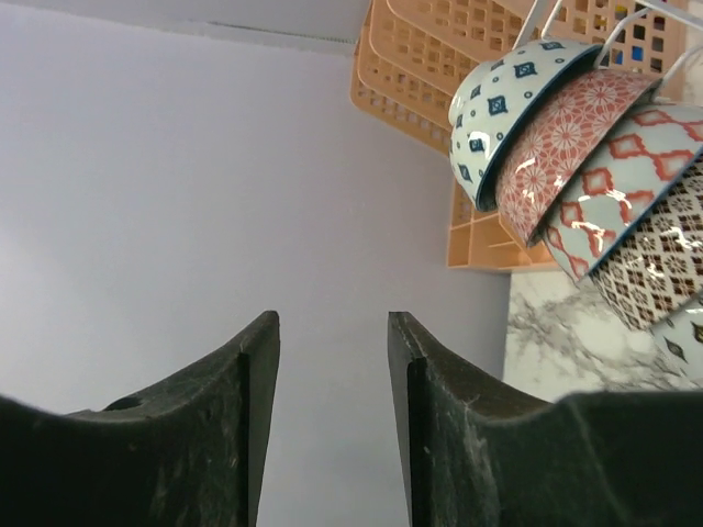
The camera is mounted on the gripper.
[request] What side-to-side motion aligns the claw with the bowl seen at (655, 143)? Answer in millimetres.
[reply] Looks like 150 mm right.
